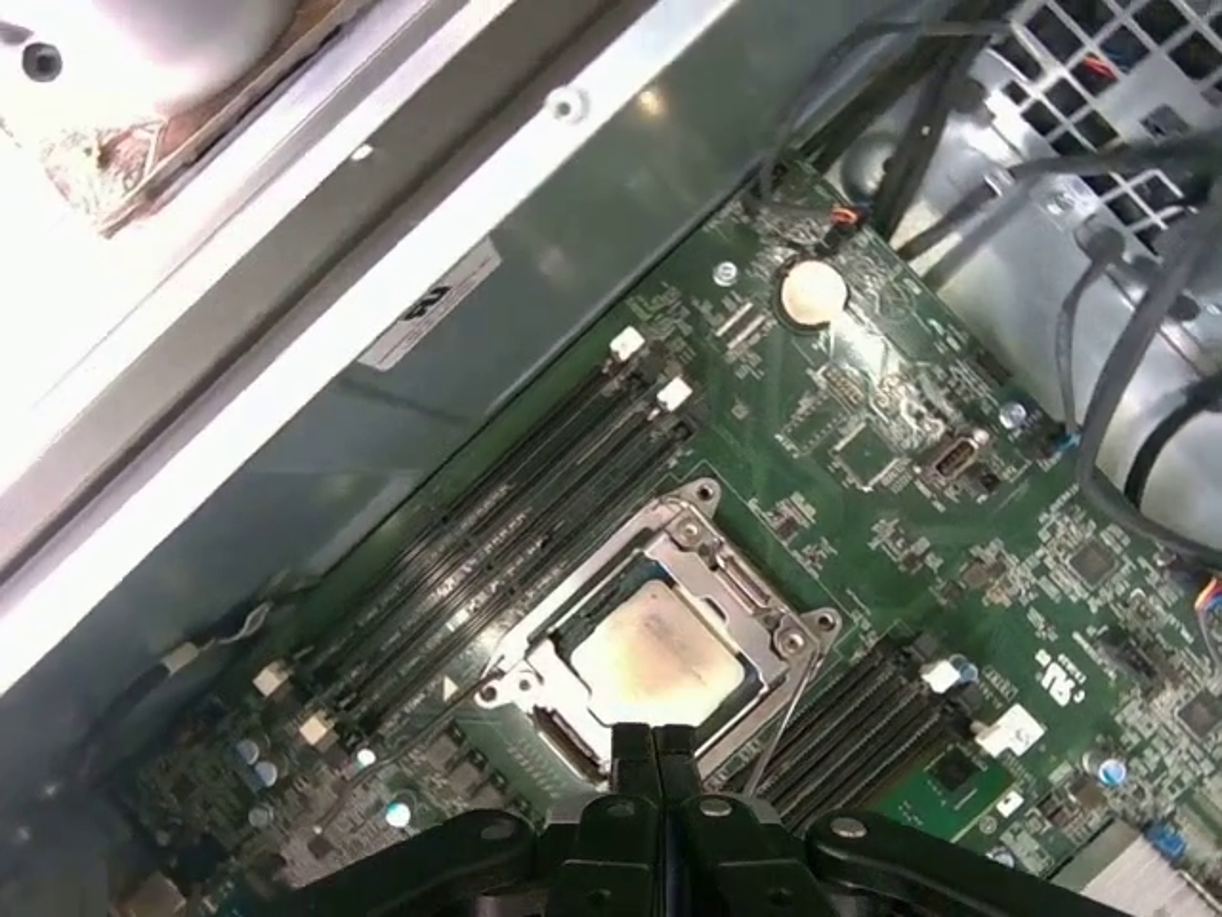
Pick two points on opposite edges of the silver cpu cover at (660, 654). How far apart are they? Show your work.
True span ≈ 8.3 cm
Edge pixels: (557, 751), (753, 568)
Span in pixels = √((753 - 557)² + (751 - 568)²) = 268 px
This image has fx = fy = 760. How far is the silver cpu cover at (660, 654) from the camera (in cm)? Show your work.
Distance = focal length × true span / span in pixels = 760 × 8.3 / 268 = 23.5 cm
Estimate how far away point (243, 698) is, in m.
0.243
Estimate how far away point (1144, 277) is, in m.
0.248
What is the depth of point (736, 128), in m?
0.187
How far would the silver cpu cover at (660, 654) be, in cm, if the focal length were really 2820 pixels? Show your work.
Distance = focal length × true span / span in pixels = 2820 × 8.3 / 268 = 87.3 cm
